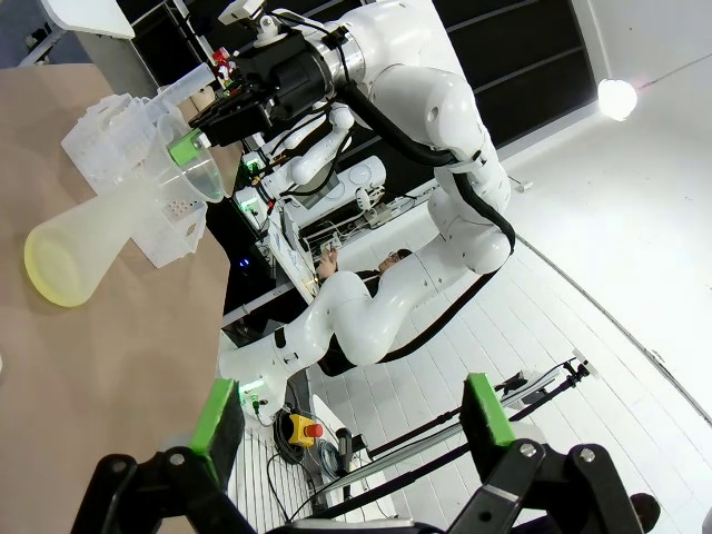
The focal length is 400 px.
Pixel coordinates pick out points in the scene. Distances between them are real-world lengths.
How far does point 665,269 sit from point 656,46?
2.44m

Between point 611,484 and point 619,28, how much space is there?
497.8cm

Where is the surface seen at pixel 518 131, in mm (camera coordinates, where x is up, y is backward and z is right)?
(1747, -4482, 2030)

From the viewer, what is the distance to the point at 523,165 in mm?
4227

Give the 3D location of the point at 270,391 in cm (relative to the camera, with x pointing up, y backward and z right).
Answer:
(-27.5, -90.8, -19.5)

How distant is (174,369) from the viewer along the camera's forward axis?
51.2 centimetres

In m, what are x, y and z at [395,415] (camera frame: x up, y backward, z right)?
(-0.993, -2.704, 0.290)

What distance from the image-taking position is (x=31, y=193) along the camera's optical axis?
1.210 feet

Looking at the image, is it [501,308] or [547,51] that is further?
[547,51]

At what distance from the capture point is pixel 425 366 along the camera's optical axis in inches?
114.69

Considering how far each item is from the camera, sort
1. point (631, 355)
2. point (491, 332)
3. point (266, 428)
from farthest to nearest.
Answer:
point (491, 332)
point (631, 355)
point (266, 428)

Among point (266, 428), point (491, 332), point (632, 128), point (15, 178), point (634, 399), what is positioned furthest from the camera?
point (632, 128)

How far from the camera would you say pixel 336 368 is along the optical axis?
2756mm

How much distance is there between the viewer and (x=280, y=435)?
0.97 metres

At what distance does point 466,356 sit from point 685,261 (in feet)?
5.74

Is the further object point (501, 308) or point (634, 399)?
point (501, 308)

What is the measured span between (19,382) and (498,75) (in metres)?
4.86

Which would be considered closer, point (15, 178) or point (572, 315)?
point (15, 178)

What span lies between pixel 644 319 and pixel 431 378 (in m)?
1.54

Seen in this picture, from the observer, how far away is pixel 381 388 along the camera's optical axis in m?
2.97

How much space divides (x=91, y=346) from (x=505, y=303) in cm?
295.9

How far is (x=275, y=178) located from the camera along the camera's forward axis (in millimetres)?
1897

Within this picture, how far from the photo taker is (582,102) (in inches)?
170.56
